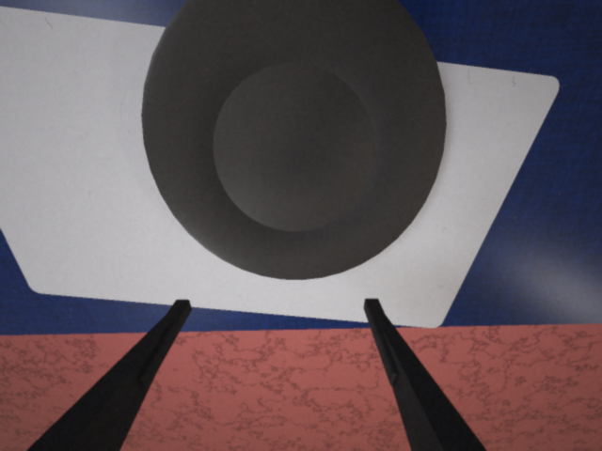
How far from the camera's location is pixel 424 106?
17.3 cm

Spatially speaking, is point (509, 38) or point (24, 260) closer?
point (509, 38)

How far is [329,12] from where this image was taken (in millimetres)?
152

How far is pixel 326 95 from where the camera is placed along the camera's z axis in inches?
7.03

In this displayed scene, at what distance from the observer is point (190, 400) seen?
1538mm

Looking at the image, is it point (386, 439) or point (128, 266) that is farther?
point (386, 439)

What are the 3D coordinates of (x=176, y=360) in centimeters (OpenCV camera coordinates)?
(-75.0, 81.2, 136.5)

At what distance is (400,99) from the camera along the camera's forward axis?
6.81 inches

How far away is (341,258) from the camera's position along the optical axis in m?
0.231

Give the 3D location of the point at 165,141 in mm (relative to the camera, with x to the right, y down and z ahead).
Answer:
(-111, -69, 186)

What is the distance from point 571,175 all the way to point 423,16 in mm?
194

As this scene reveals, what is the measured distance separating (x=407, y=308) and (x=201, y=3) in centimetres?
33.8

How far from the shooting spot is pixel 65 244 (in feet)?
0.798

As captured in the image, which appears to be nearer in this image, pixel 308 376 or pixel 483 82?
pixel 483 82

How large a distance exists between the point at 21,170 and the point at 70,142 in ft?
0.203

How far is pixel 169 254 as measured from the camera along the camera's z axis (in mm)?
247

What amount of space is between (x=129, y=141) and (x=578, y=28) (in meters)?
0.358
